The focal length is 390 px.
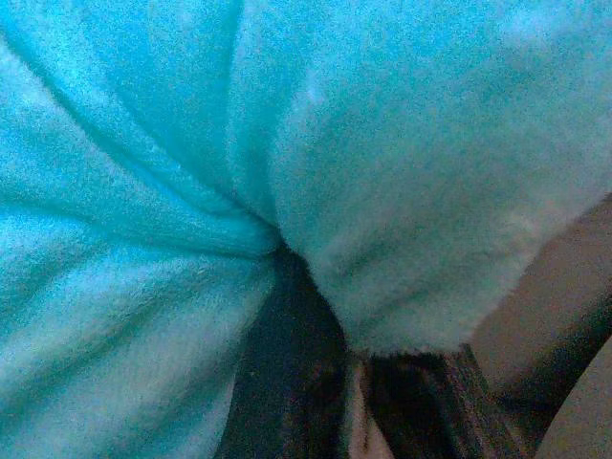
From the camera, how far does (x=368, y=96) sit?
0.179 ft

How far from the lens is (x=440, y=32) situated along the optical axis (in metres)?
0.052

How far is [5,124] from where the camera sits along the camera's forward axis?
0.065 meters

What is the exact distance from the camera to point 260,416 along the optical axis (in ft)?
0.188

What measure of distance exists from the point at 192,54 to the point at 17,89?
0.031 m

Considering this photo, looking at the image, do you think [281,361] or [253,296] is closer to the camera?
[281,361]

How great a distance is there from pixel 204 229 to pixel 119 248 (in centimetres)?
1.7

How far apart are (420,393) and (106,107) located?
0.071 metres

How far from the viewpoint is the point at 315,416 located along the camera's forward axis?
0.060m

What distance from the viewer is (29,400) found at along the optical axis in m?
0.069

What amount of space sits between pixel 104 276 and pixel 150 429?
0.100 ft

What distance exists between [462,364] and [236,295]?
0.147 feet

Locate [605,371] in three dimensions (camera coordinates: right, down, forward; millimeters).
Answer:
(372, 180, 478)

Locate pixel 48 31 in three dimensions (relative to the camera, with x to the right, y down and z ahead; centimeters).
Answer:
(-4.3, -3.2, 6.4)

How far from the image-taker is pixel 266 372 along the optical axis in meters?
0.061

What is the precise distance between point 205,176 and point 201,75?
0.018 meters

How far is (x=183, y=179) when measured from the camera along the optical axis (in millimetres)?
72

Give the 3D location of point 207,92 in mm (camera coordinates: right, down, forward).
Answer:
(-16, -22, 62)

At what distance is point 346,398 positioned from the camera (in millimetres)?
67
